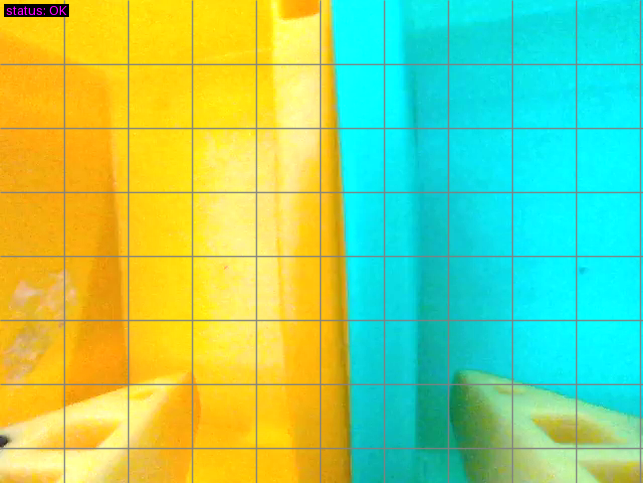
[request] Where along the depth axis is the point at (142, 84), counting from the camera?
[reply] Roughly 15.5 cm.
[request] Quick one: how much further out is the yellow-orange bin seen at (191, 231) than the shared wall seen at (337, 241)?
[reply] Roughly 9.1 cm.
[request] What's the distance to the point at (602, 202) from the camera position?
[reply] Roughly 11.8 cm.
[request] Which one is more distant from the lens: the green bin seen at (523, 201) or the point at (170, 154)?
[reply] The point at (170, 154).
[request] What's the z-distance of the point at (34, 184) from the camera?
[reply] Roughly 13.0 cm.
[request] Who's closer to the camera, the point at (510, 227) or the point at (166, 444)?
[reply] The point at (166, 444).
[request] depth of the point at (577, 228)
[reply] Roughly 12.0 cm.
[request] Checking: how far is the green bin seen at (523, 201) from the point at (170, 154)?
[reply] Roughly 12.8 cm.
